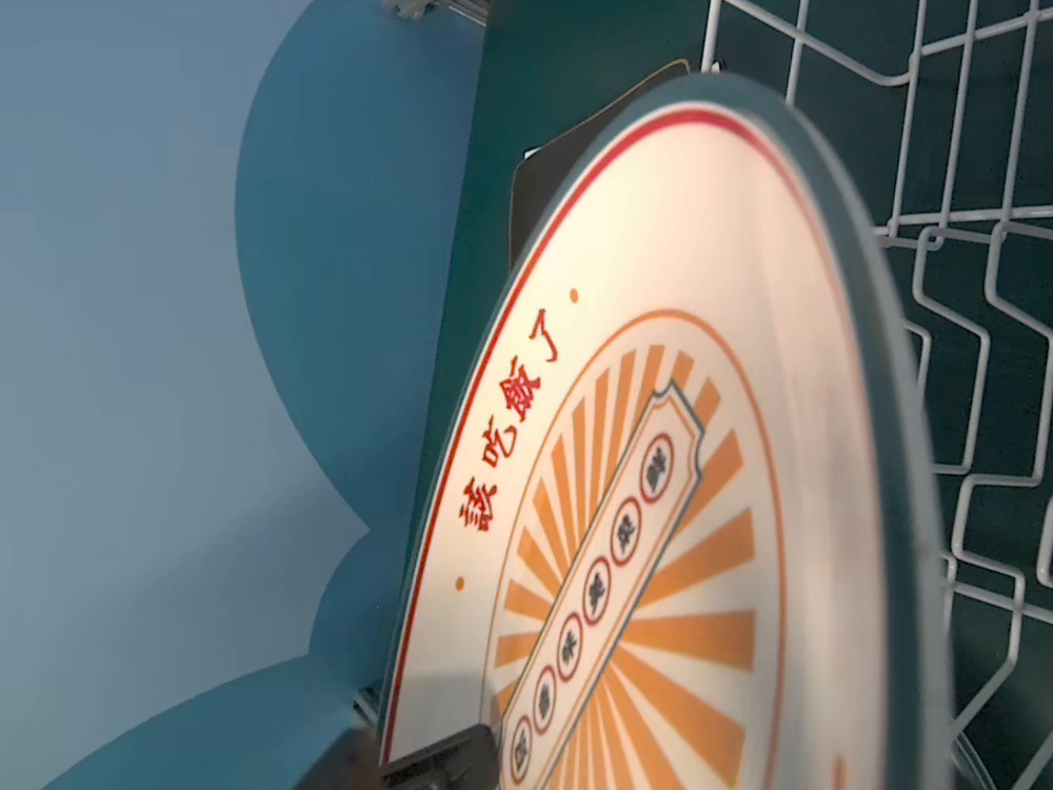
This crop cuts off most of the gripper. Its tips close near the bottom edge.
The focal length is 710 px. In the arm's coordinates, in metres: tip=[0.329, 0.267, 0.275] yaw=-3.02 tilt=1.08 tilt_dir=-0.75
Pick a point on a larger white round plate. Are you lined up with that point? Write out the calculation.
Larger white round plate: at (673, 603)
Going straight down, the gripper lands at: (680, 740)
Gap right in the image ≈ -0.007 m
Gap up in the image ≈ 0.017 m
Image right, in the arm's axes = (cos(yaw), sin(yaw)) = (cos(-3.02), sin(-3.02)) = (-0.993, -0.121)
Image up, in the arm's axes = (-sin(yaw), cos(yaw)) = (0.121, -0.993)
Move = gap right × image right + gap up × image up = -0.007 × (-0.993, -0.121) + 0.017 × (0.121, -0.993) = (0.009, -0.016) m
New position = tip + move = (0.329, 0.267) + (0.009, -0.016) = (0.338, 0.251) m
Length of the move = √(0.009² + (-0.016)²) = 0.018 m
Lined up (within 0.02 m)? 0.018 < 0.02, so yes
